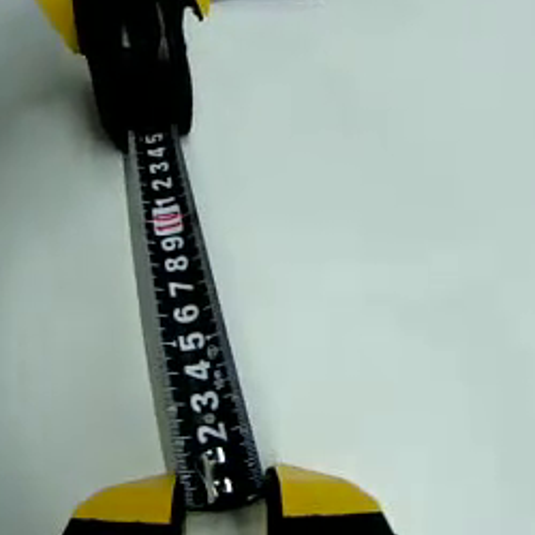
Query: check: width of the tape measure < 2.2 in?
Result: yes
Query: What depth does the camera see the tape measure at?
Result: about 4.4 in
